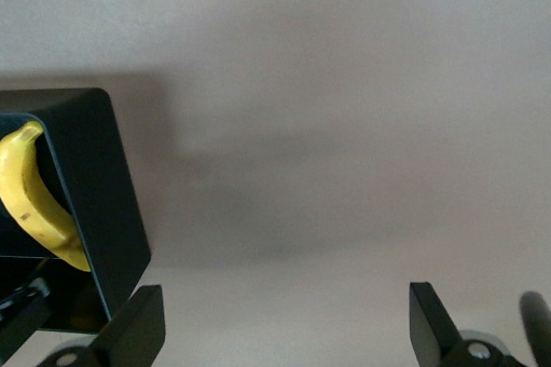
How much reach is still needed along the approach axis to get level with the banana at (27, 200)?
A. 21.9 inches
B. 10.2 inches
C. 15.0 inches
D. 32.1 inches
B.
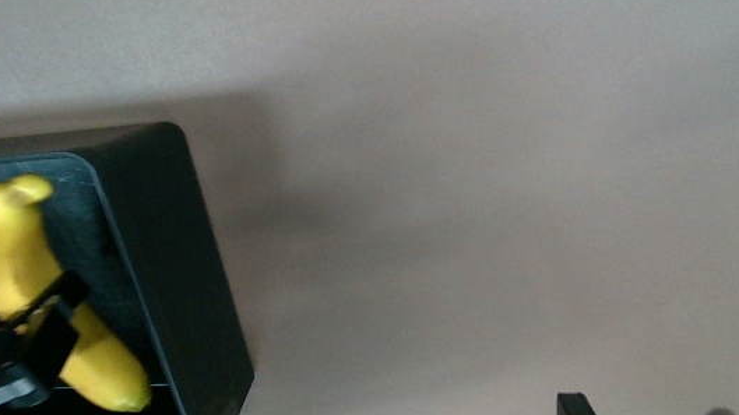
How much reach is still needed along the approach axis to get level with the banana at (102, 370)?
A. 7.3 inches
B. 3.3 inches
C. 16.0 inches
A.
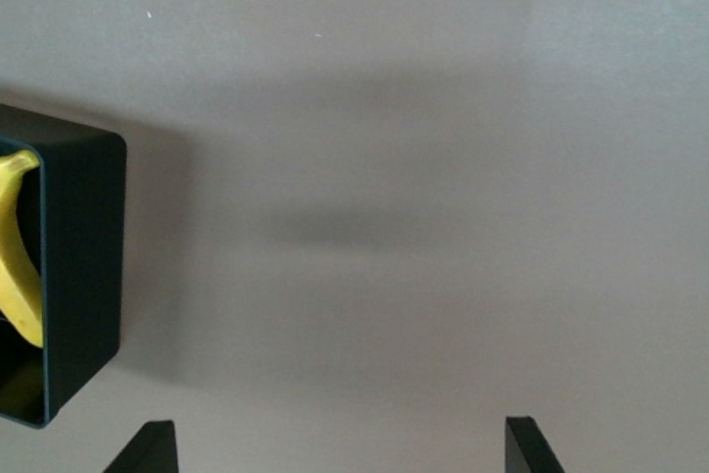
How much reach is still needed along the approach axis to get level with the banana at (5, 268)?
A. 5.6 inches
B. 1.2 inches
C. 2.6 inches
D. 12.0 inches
D.
